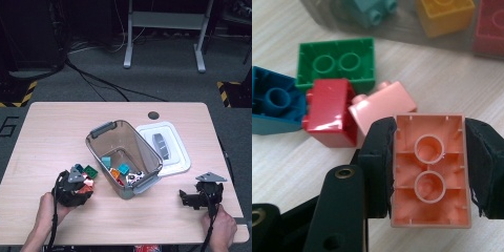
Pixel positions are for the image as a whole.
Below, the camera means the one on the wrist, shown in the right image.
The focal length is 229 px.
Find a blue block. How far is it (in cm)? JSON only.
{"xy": [268, 103], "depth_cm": 13.3}
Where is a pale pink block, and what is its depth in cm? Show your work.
Pixel: (383, 107)
Endpoints: (353, 119), (406, 93)
Size in the image = √((406 - 353)² + (119 - 93)²) = 59 px
Real size ≈ 3.1 cm
Distance = focal length · real size / size in the image = 229 · 3.1 / 59 = 12.0 cm
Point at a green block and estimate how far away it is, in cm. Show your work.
Pixel: (336, 63)
Endpoints: (297, 65), (374, 65)
Size in the image = 374 - 297 = 77 px
Real size ≈ 4.7 cm
Distance = focal length · real size / size in the image = 229 · 4.7 / 77 = 14.0 cm
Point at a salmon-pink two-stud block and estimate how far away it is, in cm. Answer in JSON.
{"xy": [428, 173], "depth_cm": 8.7}
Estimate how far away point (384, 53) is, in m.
0.17
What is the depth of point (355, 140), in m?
0.14
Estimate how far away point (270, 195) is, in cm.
13.8
